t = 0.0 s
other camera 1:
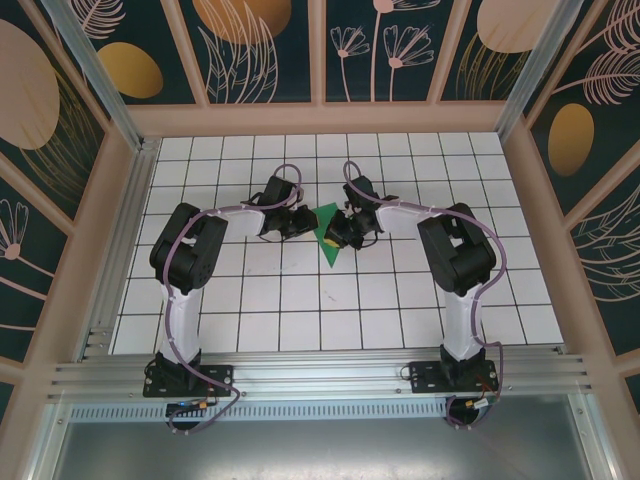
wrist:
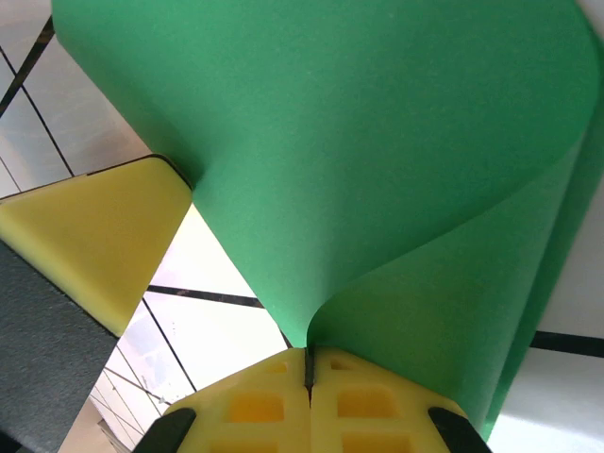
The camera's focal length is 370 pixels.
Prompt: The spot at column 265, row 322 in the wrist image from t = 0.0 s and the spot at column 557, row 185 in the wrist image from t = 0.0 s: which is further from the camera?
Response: That's the spot at column 265, row 322 in the wrist image from t = 0.0 s.

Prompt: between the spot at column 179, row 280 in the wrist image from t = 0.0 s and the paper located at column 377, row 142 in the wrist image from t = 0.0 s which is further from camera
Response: It's the spot at column 179, row 280 in the wrist image from t = 0.0 s.

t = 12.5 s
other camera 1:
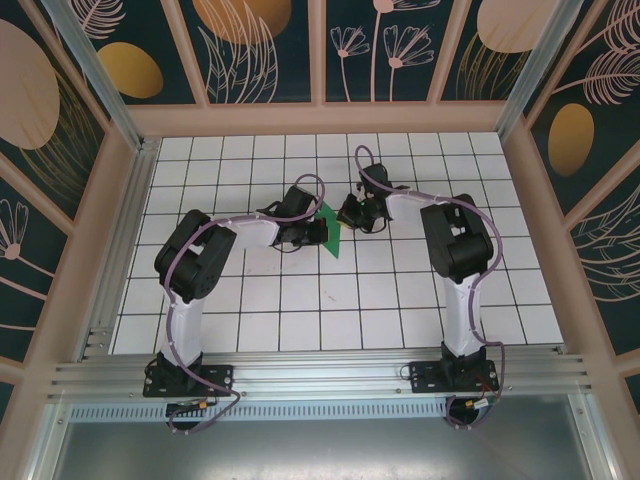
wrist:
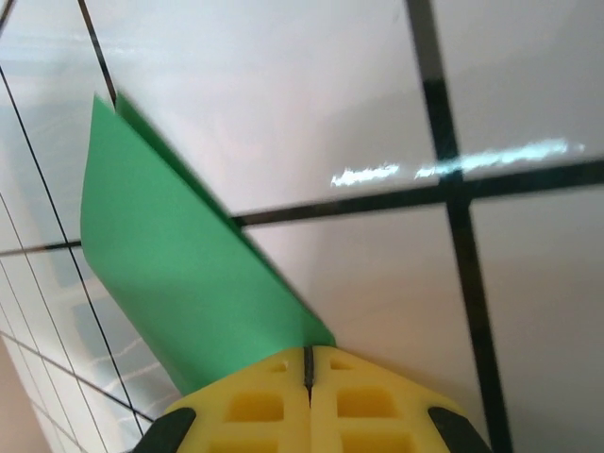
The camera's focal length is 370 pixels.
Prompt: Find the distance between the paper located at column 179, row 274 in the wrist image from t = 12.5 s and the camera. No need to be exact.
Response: Somewhere near 12 centimeters.

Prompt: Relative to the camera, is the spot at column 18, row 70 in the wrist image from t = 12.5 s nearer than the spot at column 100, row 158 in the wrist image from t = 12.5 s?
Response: nope

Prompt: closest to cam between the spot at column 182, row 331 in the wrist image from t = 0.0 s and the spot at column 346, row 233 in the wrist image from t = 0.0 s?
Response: The spot at column 346, row 233 in the wrist image from t = 0.0 s is in front.

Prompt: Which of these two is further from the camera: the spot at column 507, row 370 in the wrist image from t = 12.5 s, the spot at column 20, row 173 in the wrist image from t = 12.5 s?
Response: the spot at column 20, row 173 in the wrist image from t = 12.5 s

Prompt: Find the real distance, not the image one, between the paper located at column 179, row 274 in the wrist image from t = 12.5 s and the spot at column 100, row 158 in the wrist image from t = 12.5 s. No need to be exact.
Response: About 5 centimeters apart.

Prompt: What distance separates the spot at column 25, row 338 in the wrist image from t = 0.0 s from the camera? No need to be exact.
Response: I'd estimate 7 centimeters.

